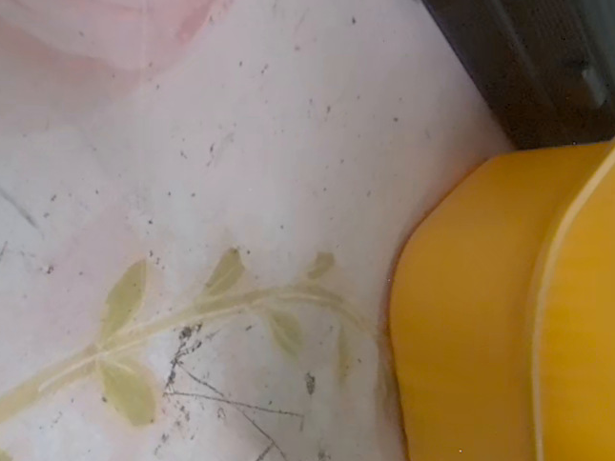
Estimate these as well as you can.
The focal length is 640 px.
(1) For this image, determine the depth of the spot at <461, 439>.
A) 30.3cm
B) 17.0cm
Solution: A)
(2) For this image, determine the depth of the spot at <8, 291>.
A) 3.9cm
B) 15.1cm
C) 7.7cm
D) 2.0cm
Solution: B)
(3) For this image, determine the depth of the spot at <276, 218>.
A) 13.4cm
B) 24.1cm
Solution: B)
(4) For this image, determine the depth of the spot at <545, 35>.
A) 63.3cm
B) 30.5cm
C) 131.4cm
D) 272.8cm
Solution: B)
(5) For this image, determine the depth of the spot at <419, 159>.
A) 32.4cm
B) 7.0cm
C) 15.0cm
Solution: A)
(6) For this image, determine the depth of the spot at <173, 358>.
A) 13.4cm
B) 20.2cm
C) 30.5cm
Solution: B)
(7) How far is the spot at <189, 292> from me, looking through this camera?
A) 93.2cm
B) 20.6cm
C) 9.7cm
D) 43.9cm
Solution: B)
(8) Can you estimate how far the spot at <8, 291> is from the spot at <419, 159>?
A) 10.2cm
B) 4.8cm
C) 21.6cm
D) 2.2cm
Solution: C)
